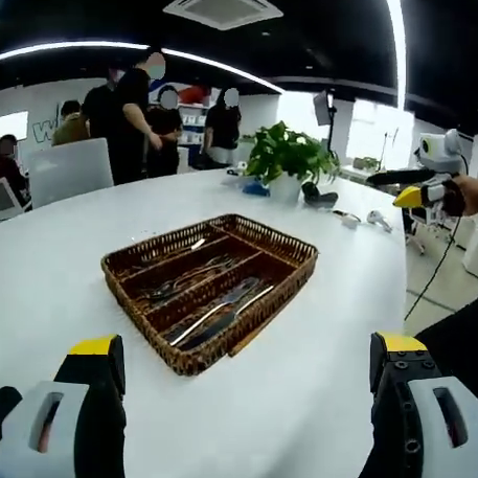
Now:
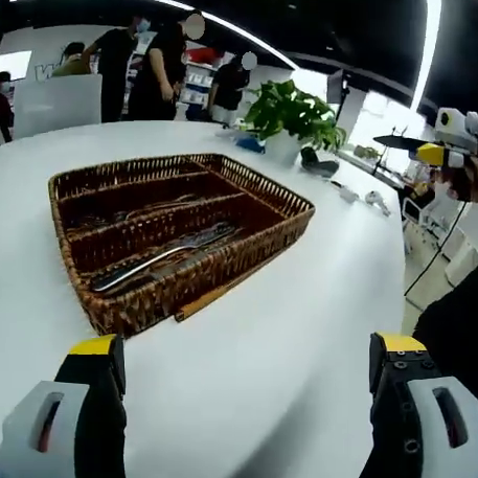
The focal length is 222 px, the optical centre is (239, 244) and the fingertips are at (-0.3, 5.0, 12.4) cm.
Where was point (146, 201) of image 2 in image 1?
[185, 269]
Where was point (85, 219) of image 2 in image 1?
[142, 291]
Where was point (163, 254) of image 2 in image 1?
[210, 312]
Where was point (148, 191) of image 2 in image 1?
[184, 261]
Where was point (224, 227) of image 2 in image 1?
[249, 280]
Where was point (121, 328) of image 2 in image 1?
[196, 367]
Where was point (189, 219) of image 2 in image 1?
[224, 281]
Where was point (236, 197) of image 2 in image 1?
[255, 256]
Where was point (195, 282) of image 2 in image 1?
[239, 330]
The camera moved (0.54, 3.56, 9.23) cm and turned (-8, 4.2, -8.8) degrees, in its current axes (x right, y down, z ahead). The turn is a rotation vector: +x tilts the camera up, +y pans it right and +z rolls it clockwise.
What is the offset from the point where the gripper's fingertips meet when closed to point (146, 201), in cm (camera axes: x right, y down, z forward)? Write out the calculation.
Same point in image 1: (185, 269)
Lens distortion: too large to triangulate
Depth ≈ 29.9 cm
Right of the camera ≈ -13.5 cm
Down from the camera ≈ -6.3 cm
From the fingertips = (right, down, depth) - fingertips = (-13.5, -6.3, 29.9) - (-0.3, 5.0, 12.4) = (-13.2, -11.3, 17.5) cm
Between the fingers? no
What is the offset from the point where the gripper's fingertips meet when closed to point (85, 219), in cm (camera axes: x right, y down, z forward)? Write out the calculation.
Same point in image 1: (142, 291)
Lens distortion: too large to triangulate
Depth ≈ 23.2 cm
Right of the camera ≈ -19.8 cm
Down from the camera ≈ -3.2 cm
From the fingertips = (right, down, depth) - fingertips = (-19.8, -3.2, 23.2) - (-0.3, 5.0, 12.4) = (-19.5, -8.2, 10.8) cm
Between the fingers? no
